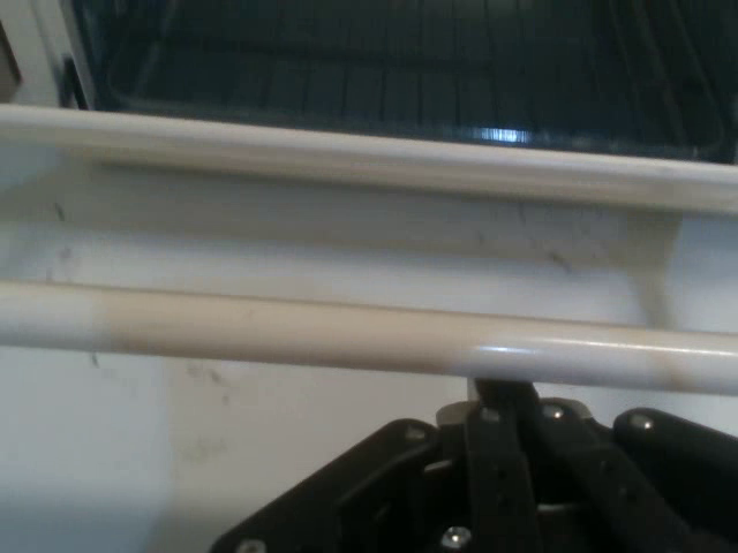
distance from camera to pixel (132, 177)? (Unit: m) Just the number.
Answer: 0.433
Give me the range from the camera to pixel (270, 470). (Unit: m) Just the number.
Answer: 0.330
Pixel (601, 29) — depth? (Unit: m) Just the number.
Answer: 0.576
